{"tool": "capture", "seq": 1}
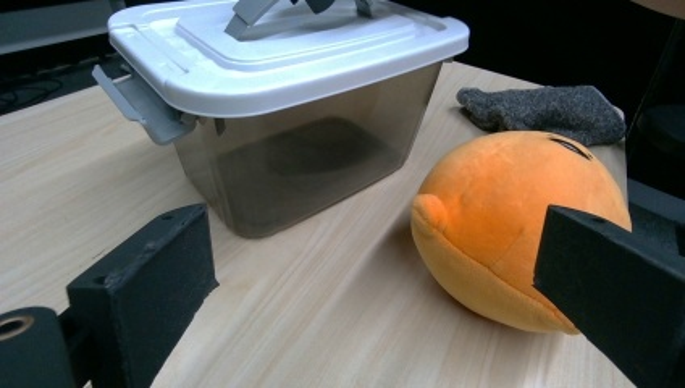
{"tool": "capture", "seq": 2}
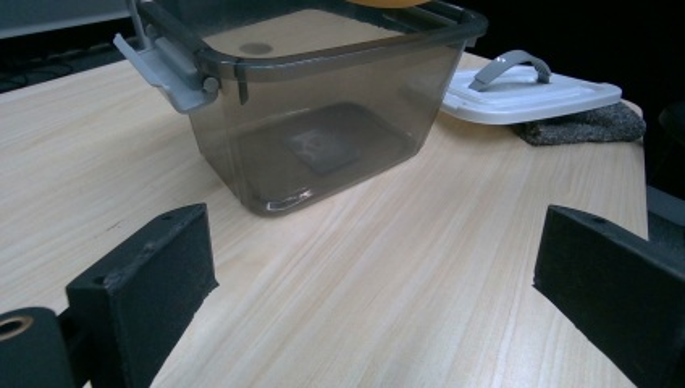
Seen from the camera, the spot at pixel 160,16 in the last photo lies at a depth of 8.6in.
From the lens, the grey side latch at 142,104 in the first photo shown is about 8.1in away.
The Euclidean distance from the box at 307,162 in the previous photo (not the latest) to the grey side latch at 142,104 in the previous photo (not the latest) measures 4.3in.
